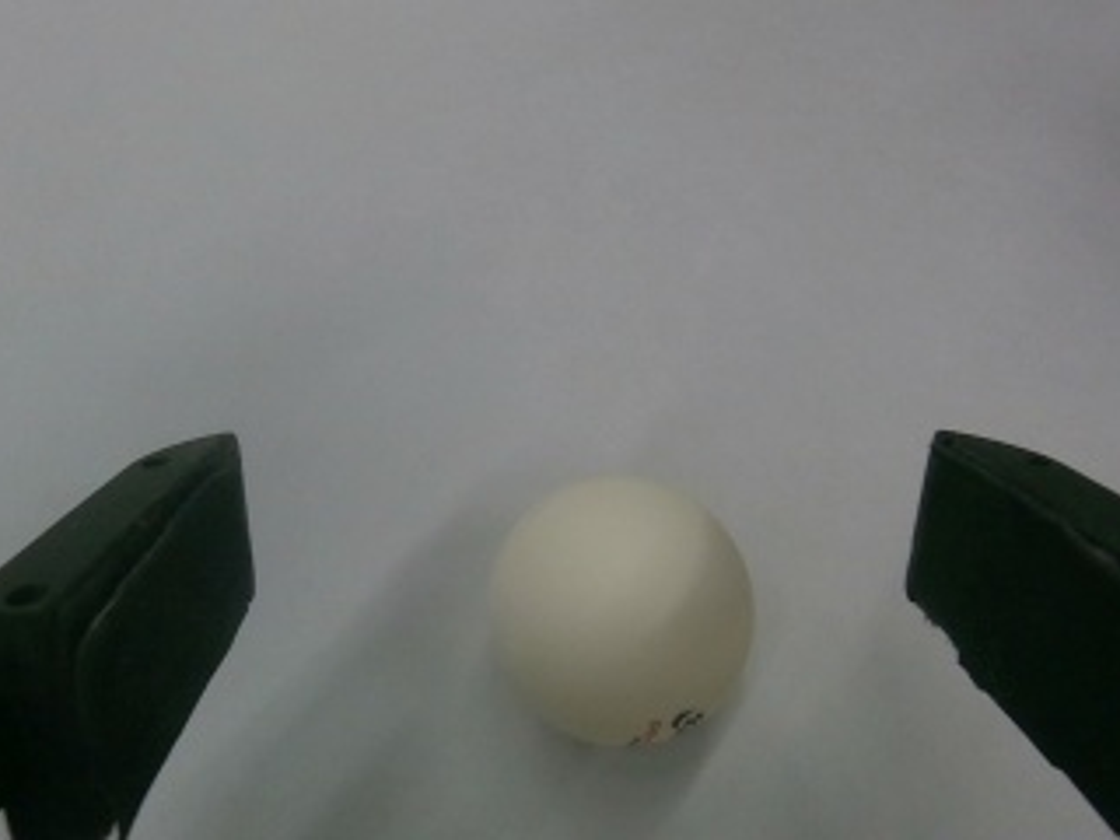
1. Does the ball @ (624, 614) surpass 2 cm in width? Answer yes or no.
yes
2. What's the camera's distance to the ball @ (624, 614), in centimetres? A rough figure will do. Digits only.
10
